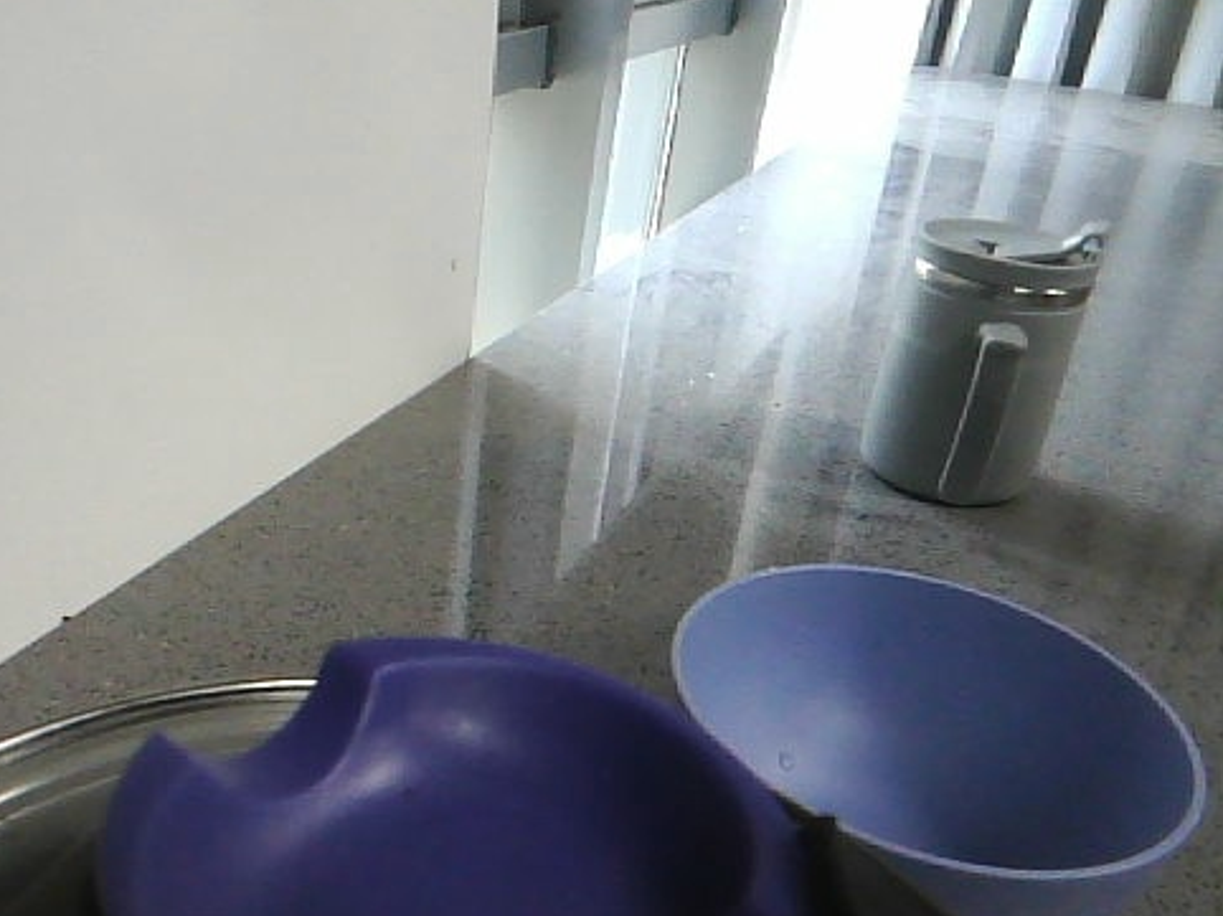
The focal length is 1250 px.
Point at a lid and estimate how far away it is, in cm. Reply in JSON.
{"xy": [975, 247], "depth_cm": 60.0}
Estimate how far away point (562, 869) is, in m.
0.110
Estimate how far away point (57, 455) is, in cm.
43.7
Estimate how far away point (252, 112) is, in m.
0.483
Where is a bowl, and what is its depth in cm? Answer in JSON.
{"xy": [1021, 777], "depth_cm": 40.8}
